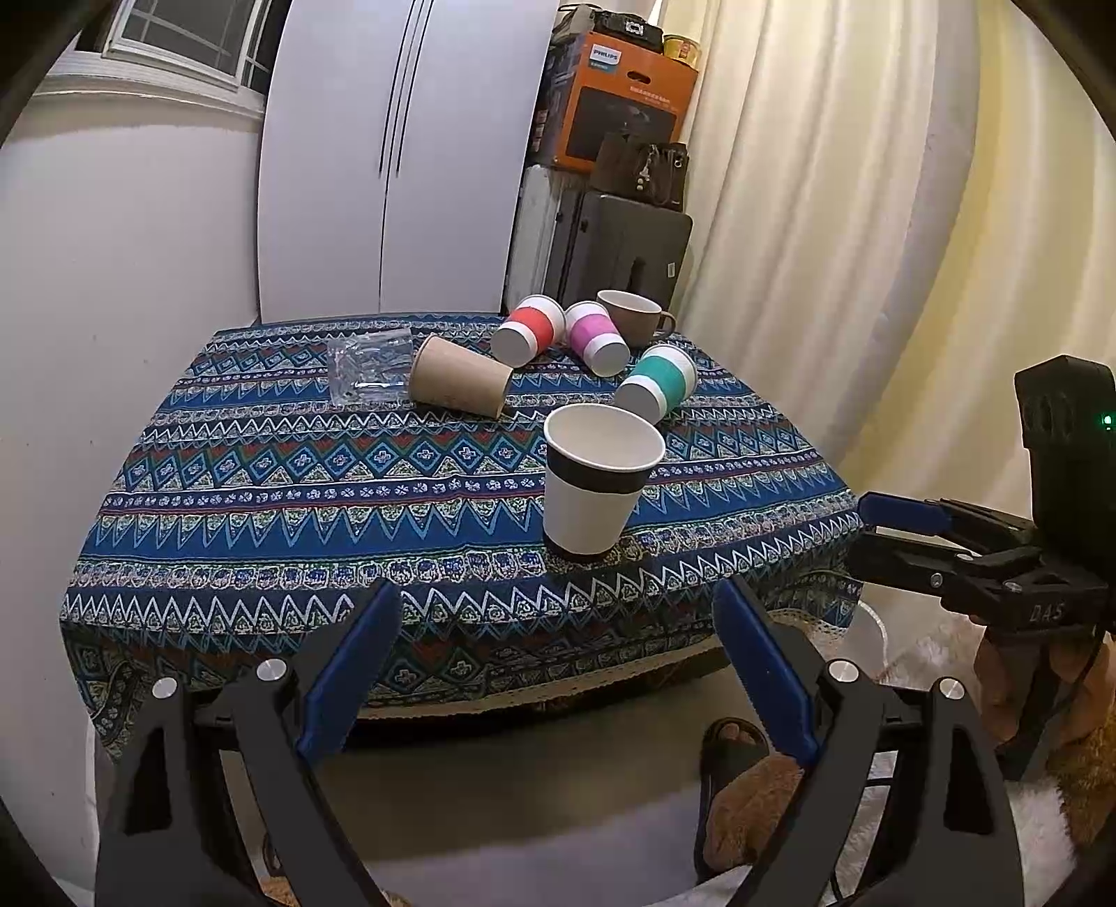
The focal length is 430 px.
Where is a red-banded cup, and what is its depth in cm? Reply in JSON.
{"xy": [532, 328], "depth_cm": 48.7}
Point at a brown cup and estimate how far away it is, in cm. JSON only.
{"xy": [451, 376], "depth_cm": 37.2}
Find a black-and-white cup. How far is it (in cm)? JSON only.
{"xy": [602, 451], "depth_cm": 25.6}
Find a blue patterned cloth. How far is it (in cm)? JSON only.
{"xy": [257, 501], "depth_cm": 26.9}
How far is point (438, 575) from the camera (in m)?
0.257
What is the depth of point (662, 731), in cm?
56.9
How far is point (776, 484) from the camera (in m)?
0.416
